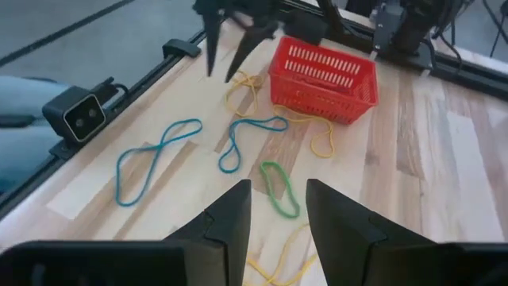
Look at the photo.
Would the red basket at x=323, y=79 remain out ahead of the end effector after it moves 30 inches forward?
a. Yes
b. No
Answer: b. No
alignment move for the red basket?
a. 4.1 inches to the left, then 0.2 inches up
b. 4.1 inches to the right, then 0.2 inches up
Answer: b. 4.1 inches to the right, then 0.2 inches up
